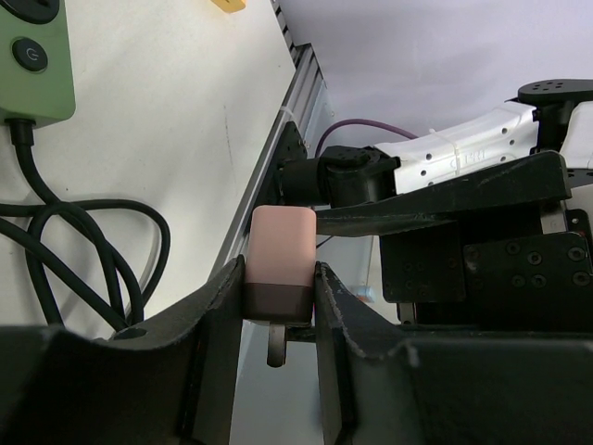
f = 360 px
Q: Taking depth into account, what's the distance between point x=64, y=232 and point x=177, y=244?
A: 10.3cm.
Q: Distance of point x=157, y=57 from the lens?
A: 30.4cm.
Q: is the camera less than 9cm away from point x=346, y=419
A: Yes.
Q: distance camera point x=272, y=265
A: 13.4cm.
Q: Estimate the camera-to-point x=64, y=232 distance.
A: 22.6cm.
